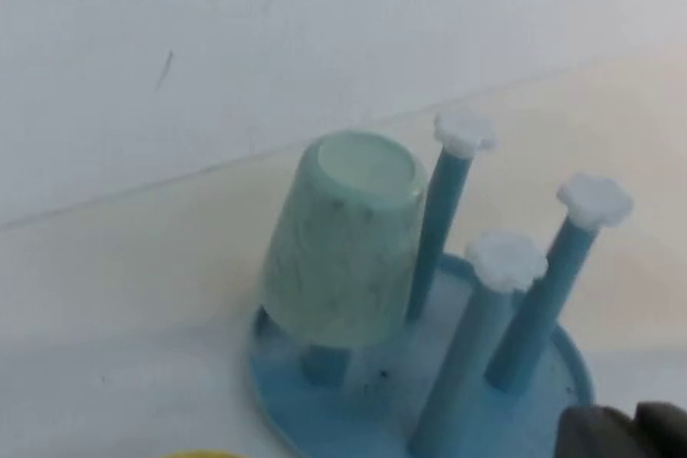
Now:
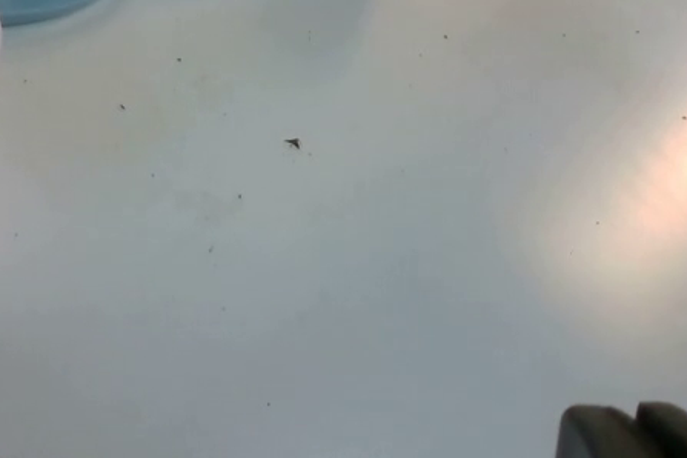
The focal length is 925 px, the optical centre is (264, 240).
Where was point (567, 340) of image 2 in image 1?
out of view
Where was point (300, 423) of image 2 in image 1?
out of view
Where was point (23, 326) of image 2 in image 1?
out of view
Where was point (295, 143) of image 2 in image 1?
out of view
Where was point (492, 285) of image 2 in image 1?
out of view
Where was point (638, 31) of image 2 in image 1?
out of view
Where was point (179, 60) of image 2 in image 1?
out of view
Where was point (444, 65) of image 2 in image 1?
out of view
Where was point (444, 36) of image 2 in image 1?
out of view
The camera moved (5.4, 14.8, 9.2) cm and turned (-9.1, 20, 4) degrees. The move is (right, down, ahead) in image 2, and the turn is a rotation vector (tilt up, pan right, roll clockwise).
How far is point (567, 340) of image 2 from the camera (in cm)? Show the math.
Match in image 1: out of view, so can't triangulate
Depth ≈ 37.7 cm
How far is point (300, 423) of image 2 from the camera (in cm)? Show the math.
Match in image 1: out of view, so can't triangulate
Depth ≈ 31.4 cm
